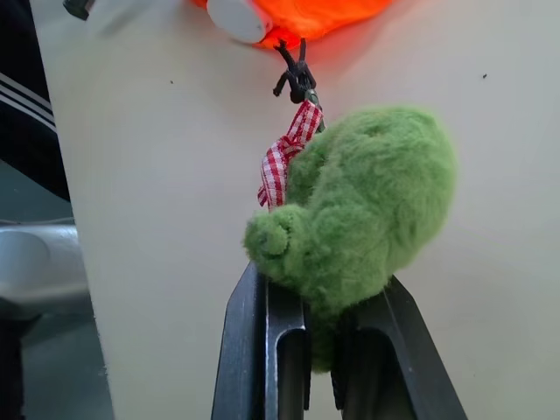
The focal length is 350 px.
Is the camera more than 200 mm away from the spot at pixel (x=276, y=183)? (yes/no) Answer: no
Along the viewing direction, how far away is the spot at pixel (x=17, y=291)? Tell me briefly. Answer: Maybe 343 mm.
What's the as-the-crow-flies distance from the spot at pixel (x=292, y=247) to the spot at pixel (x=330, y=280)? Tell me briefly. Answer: I get 9 mm.
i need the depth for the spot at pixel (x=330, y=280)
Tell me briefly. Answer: 63 mm or so.
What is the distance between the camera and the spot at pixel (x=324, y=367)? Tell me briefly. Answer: Somewhere near 73 mm.
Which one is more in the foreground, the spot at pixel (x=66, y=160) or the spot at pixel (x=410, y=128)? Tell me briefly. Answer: That's the spot at pixel (x=410, y=128).
